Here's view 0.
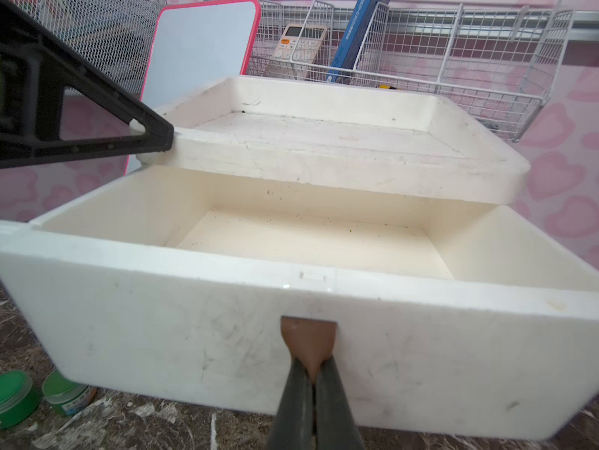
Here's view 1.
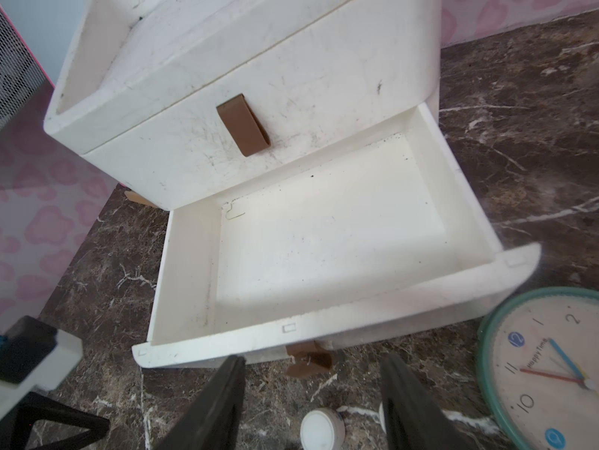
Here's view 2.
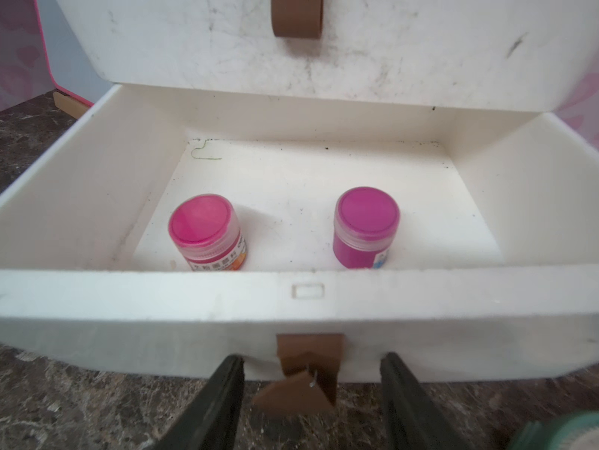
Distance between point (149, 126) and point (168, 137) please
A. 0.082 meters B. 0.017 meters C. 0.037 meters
B
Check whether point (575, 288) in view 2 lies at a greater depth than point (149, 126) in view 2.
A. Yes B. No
B
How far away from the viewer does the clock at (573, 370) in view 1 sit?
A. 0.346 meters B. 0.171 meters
B
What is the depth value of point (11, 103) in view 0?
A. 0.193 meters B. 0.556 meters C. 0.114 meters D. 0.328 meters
C
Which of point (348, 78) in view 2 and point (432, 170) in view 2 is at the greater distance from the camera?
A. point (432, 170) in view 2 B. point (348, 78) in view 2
A
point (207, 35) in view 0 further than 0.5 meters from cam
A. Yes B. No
B
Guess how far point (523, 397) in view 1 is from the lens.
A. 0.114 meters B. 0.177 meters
B
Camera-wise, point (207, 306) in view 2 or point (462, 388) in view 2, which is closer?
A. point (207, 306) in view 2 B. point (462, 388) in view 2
A
